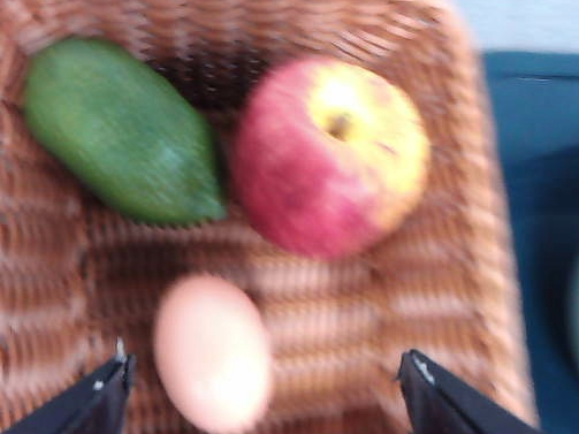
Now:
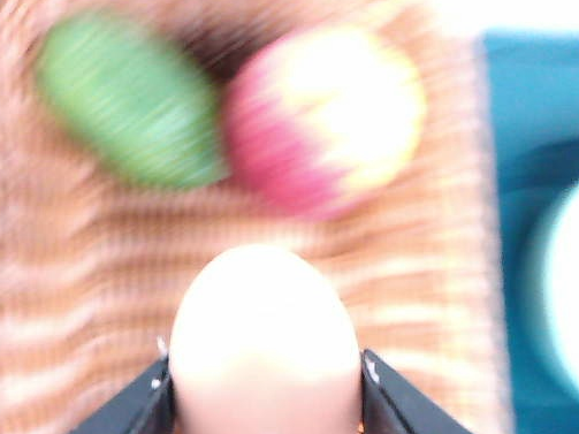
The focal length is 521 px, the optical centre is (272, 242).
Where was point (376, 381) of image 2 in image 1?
on the gripper
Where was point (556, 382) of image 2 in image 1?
out of view
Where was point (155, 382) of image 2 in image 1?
on the gripper
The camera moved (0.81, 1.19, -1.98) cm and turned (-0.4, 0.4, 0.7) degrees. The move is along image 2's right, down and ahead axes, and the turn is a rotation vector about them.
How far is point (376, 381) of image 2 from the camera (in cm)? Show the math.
Same point in image 1: it moves with the camera, so can't triangulate
Estimated depth: about 10.8 cm
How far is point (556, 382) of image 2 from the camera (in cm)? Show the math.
Same point in image 1: out of view, so can't triangulate
Estimated depth: about 28.1 cm
